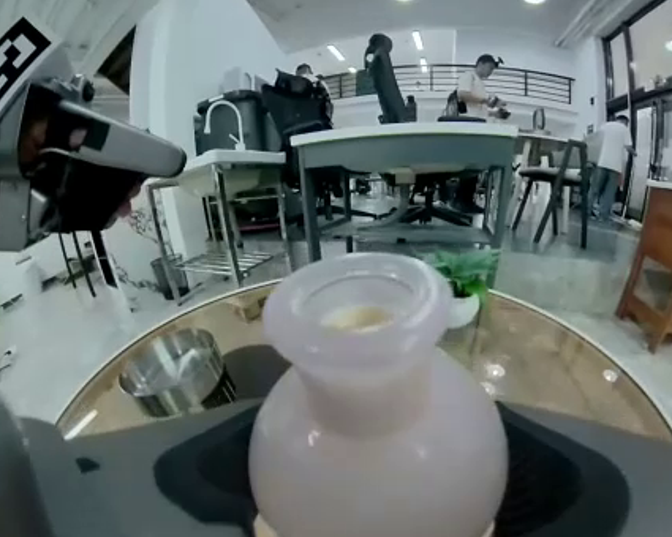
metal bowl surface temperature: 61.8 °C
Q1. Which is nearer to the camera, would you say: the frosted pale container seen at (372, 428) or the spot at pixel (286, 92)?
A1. the frosted pale container seen at (372, 428)

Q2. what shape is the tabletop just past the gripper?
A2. It looks round, with a curved rim.

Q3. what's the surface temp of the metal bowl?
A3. 61.8 °C

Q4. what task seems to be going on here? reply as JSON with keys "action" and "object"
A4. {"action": "gripping or handling", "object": "pale frosted vase"}

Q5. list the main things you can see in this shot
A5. A pale vase held in a gripper, a metal bowl, a green plant, a round table, desks, chairs, a sink with a faucet and a few people.

